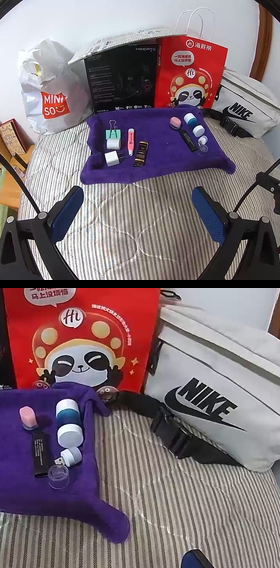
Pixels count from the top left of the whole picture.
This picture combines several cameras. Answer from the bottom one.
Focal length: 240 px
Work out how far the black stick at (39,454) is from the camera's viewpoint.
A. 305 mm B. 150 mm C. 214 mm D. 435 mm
A.
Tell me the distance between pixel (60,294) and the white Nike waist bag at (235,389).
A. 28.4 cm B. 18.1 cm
A.
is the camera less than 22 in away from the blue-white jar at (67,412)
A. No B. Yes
B.
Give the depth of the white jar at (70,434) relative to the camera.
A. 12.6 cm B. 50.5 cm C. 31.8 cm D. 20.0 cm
C.
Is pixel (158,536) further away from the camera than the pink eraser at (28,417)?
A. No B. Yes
A.
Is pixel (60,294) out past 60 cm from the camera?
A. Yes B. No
B.
